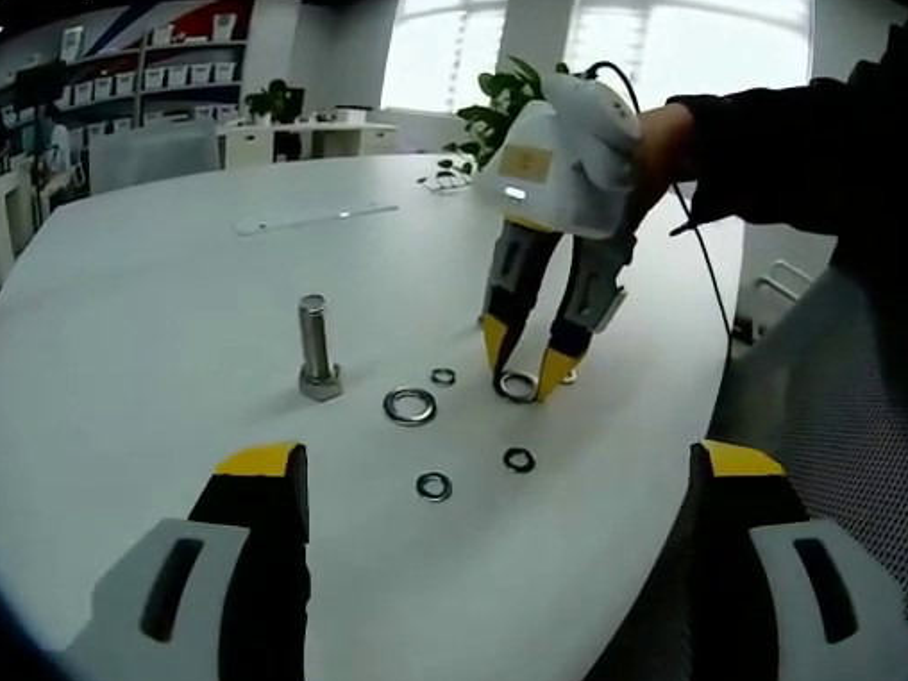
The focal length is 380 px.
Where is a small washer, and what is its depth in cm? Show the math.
Position in the image: (397, 394)
Endpoints: (383, 406), (437, 406)
Apparent size = 437 - 383 = 54 px
Real size ~ 3.6 cm
Distance from the camera = focal length * real size / apparent size = 380 * 3.6 / 54 = 25.3 cm
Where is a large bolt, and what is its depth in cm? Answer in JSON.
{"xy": [320, 385], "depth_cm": 22.5}
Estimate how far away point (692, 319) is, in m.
0.44
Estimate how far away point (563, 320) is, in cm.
23.4
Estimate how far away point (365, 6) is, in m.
3.88
